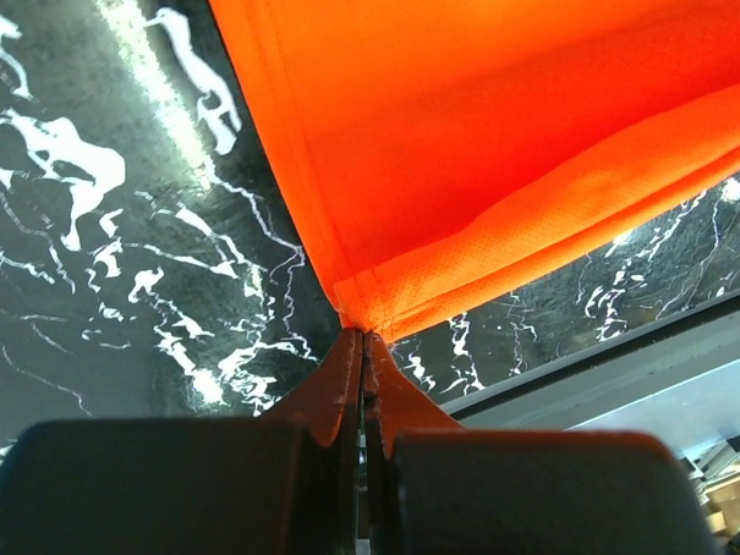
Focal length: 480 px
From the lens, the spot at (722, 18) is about 21 cm away.
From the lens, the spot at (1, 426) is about 25 cm away.
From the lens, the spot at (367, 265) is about 23 cm away.
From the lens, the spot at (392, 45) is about 17 cm away.
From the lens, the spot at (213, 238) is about 21 cm away.
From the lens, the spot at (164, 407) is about 28 cm away.
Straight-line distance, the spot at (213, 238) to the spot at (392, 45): 11 cm.
